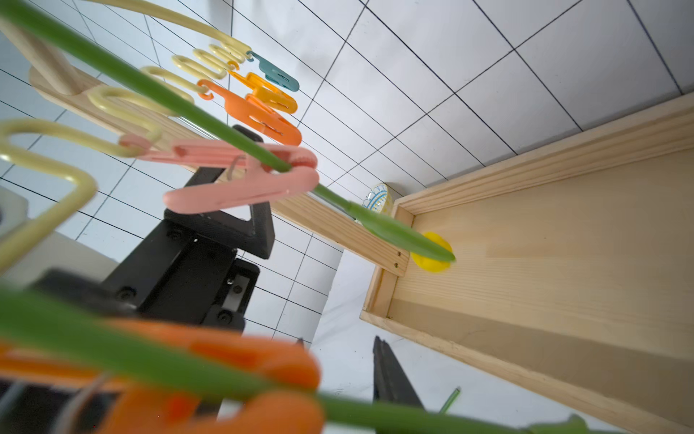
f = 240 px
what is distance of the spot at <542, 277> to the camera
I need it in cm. approximately 26.3 centimeters
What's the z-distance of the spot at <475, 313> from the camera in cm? approximately 31.0 centimeters
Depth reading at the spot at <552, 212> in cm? approximately 28.2 centimeters
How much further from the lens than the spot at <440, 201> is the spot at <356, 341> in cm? approximately 8.1 centimeters
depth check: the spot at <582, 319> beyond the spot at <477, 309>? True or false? false
